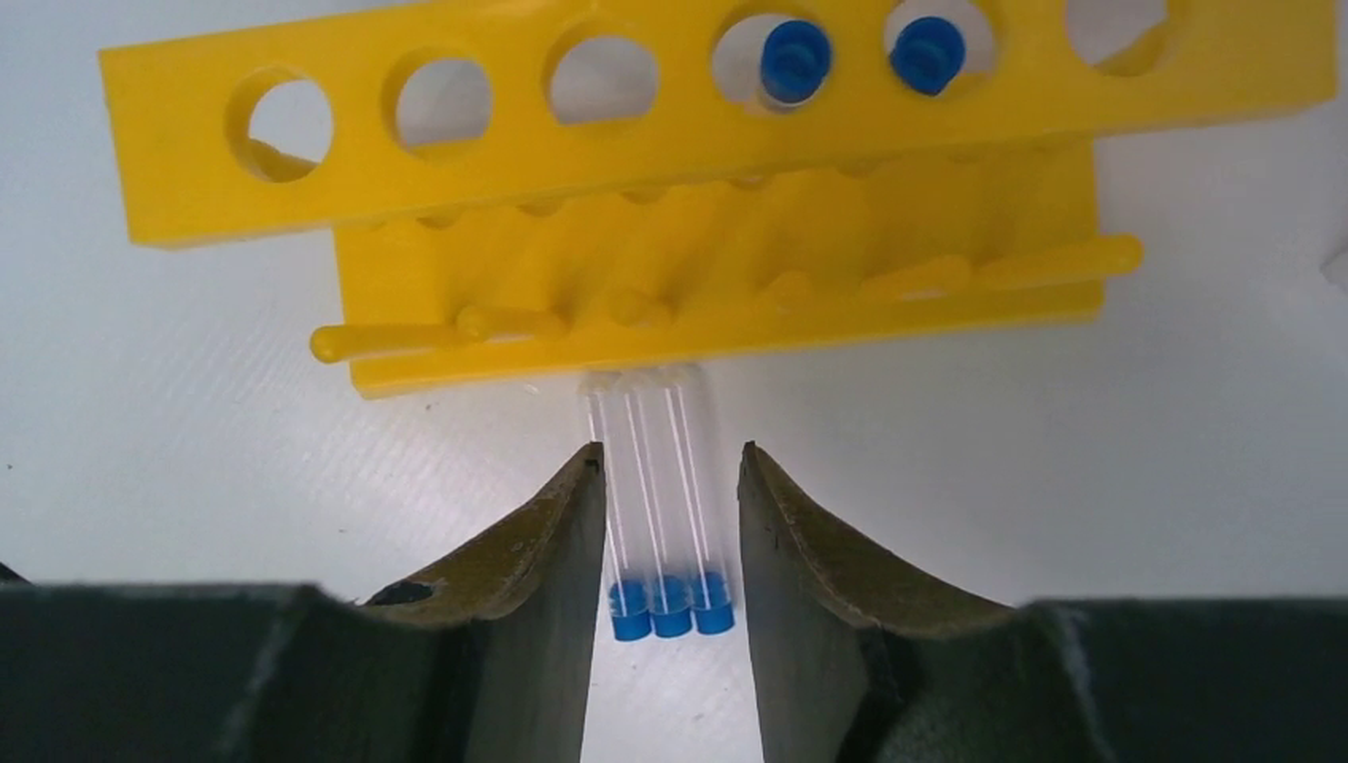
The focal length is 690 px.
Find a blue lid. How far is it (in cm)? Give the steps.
Pixel: (794, 64)
Endpoints: (760, 61), (830, 61)
Span in the image = 830 - 760 = 70 px
Real span ≈ 1.3 cm
Depth = focal length · real span / span in the image = 690 · 1.3 / 70 = 12.8 cm
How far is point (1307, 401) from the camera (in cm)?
21.0
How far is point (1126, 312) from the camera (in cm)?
21.1
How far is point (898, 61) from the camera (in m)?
0.124
